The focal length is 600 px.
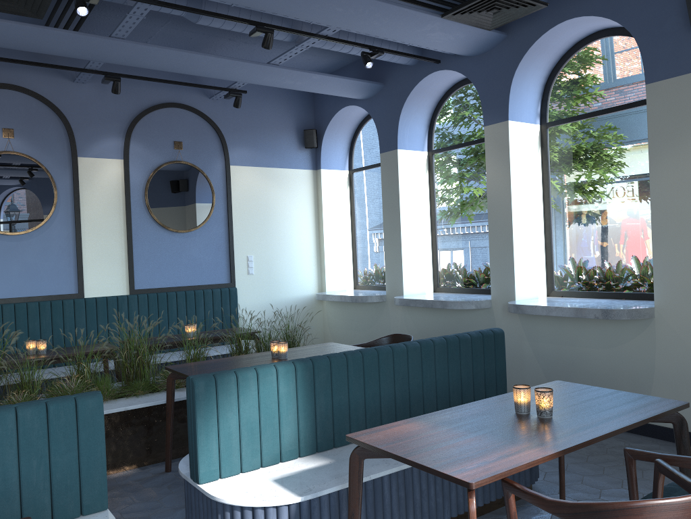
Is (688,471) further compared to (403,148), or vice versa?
(403,148)

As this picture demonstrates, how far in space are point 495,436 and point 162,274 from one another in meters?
5.41

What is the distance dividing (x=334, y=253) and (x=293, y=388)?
5.26 m

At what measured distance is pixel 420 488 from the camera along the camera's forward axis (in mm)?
3063

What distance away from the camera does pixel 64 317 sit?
6315 millimetres

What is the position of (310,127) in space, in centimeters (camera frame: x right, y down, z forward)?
(-48, -182, 823)

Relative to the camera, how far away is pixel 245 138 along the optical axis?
7663mm

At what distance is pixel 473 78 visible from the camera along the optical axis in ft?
19.4

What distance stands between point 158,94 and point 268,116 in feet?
4.73

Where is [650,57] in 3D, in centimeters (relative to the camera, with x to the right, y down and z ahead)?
(228, -152, 449)

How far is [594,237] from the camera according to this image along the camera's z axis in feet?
17.9

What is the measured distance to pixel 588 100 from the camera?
214 inches

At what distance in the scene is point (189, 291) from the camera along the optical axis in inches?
280

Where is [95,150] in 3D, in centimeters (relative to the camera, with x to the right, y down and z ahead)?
(-276, -120, 660)

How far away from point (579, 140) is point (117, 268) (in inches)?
197

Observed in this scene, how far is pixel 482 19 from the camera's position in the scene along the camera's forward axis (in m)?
5.09

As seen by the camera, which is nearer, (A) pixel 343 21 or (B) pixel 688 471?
(B) pixel 688 471

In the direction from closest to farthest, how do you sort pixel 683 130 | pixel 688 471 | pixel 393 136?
pixel 688 471 → pixel 683 130 → pixel 393 136

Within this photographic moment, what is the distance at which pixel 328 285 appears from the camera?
8223mm

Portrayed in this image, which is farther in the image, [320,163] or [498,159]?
[320,163]

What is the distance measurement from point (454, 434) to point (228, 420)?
1108 millimetres

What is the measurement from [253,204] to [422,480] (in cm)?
524

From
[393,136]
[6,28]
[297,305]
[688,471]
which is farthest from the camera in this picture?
[297,305]
